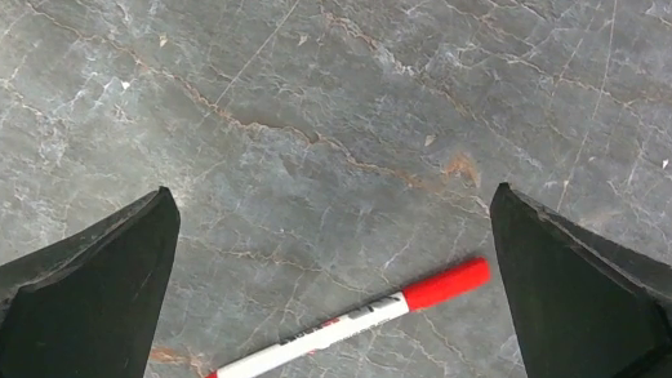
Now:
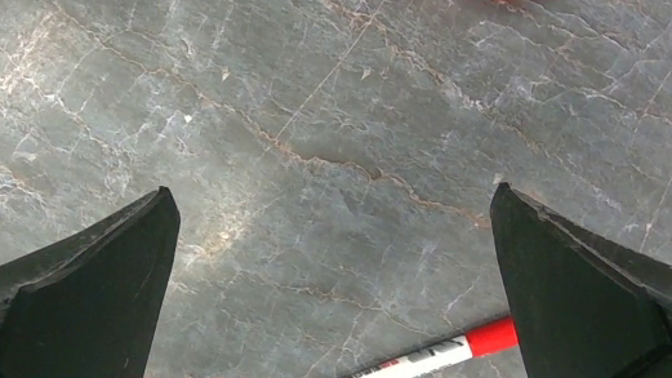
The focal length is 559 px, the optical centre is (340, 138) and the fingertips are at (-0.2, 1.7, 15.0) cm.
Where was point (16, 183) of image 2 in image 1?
out of view
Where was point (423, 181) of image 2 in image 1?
[359, 144]
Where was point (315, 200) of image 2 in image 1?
[255, 165]
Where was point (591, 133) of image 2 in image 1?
[513, 96]
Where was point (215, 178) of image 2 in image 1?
[154, 145]
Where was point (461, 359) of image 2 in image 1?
[398, 314]
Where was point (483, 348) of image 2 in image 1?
[418, 304]
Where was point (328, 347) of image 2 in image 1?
[270, 310]
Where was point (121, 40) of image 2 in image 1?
[54, 5]
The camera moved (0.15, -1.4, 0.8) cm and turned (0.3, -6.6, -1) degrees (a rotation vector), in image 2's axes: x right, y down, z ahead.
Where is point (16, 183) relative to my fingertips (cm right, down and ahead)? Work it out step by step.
Same point in image 1: out of view, so can't triangulate
Estimated depth ≈ 23.3 cm
Right of the camera = (x − centre x) × depth ÷ focal length = (16 − 340) × 23.3 ÷ 559 = -13.5 cm
Down from the camera = (y − centre y) × depth ÷ focal length = (183 − 138) × 23.3 ÷ 559 = 1.9 cm
Offset = (right, down, depth) − fingertips = (-13.5, 1.9, 23.3) − (-0.2, 1.7, 15.0) = (-13.3, 0.2, 8.3) cm
Would the fingertips close on that exact spot? no
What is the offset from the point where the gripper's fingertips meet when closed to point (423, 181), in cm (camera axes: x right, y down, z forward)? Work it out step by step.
Same point in image 1: (359, 144)
Lens distortion: small
Corrected for the turn = (359, 144) rotated by (-0.3, 6.6, 1) degrees = (424, 148)
Parallax in y = 148 − 181 = -33 px
Pixels from centre = 148 − 138 = 10 px
Depth = (focal length × move down − pixels from centre × move ahead) ÷ parallax = (559 × (-1.4) − 10 × 0.8) ÷ (-33) = (-782.6 − 8) ÷ (-33) = -790.6 ÷ (-33) = 24.0 cm
Right of the camera = (x − centre x) × depth ÷ focal length = (423 − 340) × 24.0 ÷ 559 = 3.6 cm
Down from the camera = (y − centre y) × depth ÷ focal length = (181 − 138) × 24.0 ÷ 559 = 1.8 cm
Offset = (right, down, depth) − fingertips = (3.6, 1.8, 24.0) − (-0.2, 1.7, 15.0) = (3.8, 0.1, 9.0) cm
Would the fingertips close on that exact spot? no
